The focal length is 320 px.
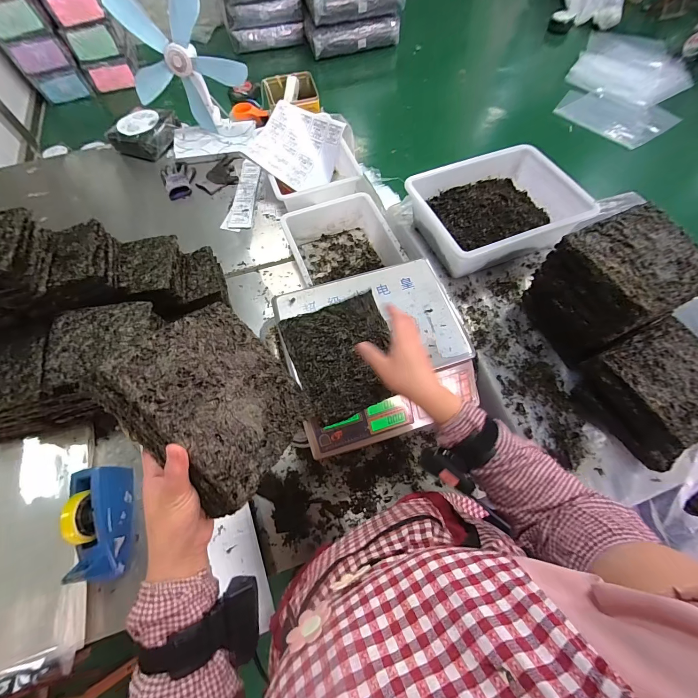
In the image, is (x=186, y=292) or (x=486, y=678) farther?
(x=186, y=292)

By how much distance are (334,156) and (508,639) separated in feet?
3.966

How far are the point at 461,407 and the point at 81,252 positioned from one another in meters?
0.844

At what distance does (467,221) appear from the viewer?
0.754m

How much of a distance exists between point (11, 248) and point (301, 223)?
0.637 metres

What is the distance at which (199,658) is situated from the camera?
0.303m

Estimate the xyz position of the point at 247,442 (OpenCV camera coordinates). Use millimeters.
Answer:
(-117, 108, 371)

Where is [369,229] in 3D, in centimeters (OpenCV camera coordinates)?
(6.2, -36.5, 98.2)

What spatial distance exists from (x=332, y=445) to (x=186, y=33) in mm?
1269

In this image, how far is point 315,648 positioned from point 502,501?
25.5 cm

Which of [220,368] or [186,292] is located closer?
[220,368]

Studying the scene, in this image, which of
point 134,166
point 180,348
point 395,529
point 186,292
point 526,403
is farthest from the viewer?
point 134,166

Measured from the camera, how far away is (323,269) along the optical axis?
3.139 feet

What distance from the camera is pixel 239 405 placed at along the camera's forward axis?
1.271 feet

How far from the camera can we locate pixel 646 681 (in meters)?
0.170

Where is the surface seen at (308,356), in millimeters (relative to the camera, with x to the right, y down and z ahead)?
(-68, 12, 546)

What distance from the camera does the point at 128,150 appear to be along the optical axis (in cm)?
117.9

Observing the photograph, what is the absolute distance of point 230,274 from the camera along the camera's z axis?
0.954 m

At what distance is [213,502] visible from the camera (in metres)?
0.336

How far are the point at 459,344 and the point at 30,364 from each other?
2.835 ft

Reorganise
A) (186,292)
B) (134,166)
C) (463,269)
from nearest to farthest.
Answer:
(463,269), (186,292), (134,166)

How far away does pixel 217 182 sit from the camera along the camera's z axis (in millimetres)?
1126

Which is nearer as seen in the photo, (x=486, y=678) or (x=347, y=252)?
(x=486, y=678)
